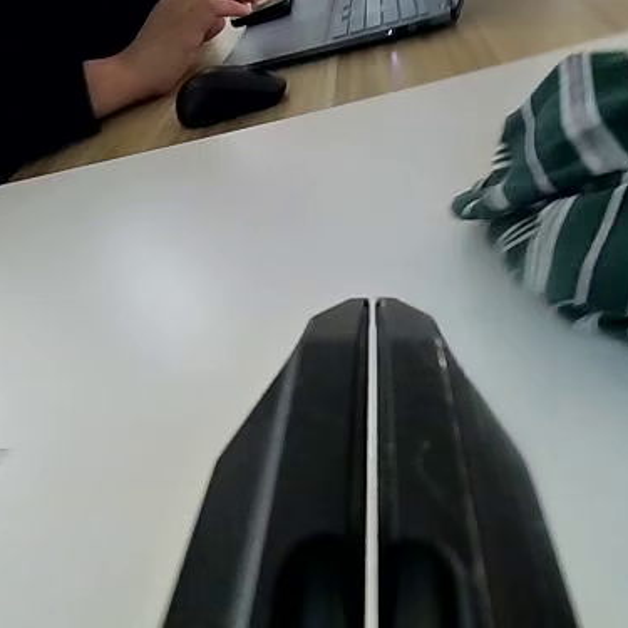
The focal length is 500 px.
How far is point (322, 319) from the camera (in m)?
0.082
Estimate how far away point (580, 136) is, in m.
0.164
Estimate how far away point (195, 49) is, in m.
0.542
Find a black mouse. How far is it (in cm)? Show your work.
Pixel: (221, 92)
Endpoints: (176, 107), (275, 76)
Apparent span = √((275 − 176)² + (107 − 76)²) = 104 px
Real span ≈ 9.3 cm
Distance = focal length × real span / apparent span = 500 × 9.3 / 104 = 44.7 cm
